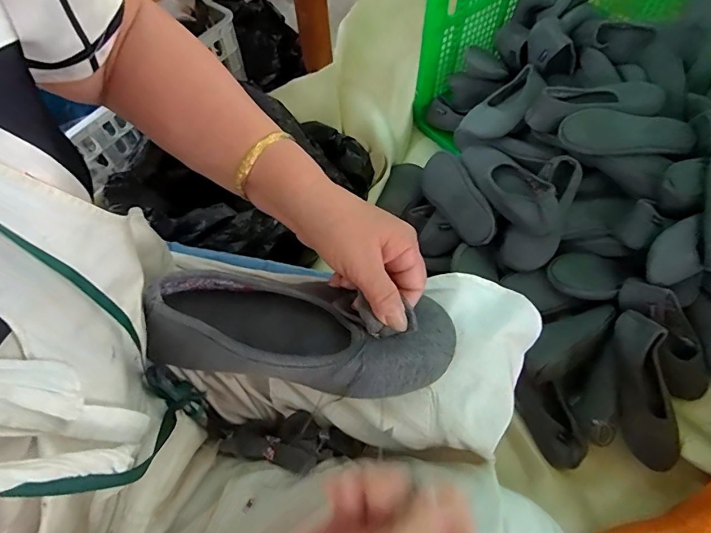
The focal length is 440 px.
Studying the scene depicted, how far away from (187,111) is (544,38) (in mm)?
864

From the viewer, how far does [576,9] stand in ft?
3.094

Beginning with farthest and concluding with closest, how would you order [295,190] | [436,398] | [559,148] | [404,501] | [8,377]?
[559,148], [436,398], [295,190], [404,501], [8,377]

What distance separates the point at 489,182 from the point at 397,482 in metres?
0.672

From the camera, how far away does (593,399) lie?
69.5cm

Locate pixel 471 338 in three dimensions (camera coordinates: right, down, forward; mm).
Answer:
(97, 60, 366)

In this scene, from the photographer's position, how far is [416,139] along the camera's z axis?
107.7 centimetres

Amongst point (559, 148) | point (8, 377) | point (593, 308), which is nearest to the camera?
point (8, 377)

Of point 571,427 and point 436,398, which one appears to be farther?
point 571,427

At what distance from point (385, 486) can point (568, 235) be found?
2.410 feet

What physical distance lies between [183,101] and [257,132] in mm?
59

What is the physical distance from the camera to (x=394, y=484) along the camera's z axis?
0.821ft

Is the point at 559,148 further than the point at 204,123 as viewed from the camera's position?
Yes

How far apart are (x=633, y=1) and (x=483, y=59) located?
42.4 centimetres

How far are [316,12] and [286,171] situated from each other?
1.917ft

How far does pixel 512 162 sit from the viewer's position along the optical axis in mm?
840

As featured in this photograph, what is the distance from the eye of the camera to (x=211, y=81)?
1.065 ft

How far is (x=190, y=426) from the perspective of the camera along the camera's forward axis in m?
0.350

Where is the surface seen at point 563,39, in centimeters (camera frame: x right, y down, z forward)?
(42.5, -46.5, 90.1)

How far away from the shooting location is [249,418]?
39.2 cm

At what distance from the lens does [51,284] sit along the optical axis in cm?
21.3

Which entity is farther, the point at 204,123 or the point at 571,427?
the point at 571,427

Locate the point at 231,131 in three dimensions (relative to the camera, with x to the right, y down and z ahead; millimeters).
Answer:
(-90, -98, 319)
